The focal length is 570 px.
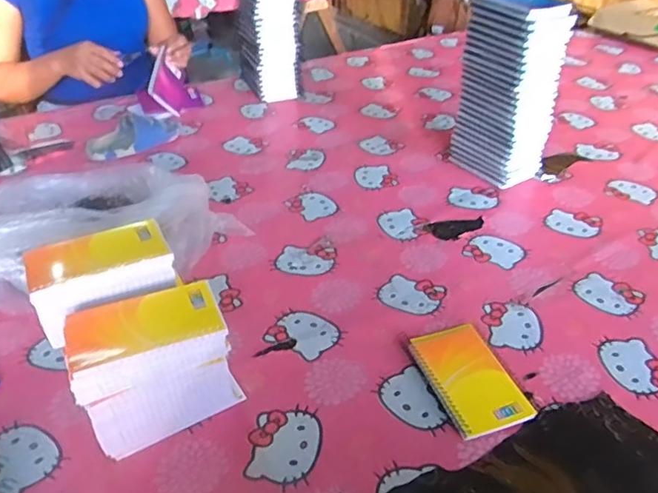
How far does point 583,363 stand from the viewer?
0.65 metres

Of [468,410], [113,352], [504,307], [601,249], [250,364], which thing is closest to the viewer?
[113,352]

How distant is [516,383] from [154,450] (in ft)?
1.27

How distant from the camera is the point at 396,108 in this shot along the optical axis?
126.1 cm

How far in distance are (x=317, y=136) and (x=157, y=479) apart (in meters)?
0.78

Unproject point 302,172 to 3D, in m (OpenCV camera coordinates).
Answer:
(-0.047, -0.134, 1.027)

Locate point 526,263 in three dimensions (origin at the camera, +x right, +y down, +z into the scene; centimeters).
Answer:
(28.2, 2.4, 81.2)

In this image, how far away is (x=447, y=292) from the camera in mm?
754

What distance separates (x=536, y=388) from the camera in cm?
62.5

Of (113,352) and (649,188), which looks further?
(649,188)

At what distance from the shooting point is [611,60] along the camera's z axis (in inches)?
62.72

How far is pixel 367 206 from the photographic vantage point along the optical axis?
931mm

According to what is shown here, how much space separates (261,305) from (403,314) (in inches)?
7.19

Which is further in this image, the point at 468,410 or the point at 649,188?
the point at 649,188

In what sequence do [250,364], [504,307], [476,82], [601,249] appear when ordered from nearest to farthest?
[250,364] → [504,307] → [601,249] → [476,82]

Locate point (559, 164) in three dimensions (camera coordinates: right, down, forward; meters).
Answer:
(0.423, -0.151, 1.046)

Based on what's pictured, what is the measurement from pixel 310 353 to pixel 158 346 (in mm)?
214

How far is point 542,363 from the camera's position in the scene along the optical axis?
65.7cm

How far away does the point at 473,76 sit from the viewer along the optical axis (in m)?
0.95

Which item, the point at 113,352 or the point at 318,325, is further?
the point at 318,325

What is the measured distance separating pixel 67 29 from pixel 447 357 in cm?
116.5

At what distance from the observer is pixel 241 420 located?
0.59 m

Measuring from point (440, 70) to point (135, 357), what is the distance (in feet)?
3.94
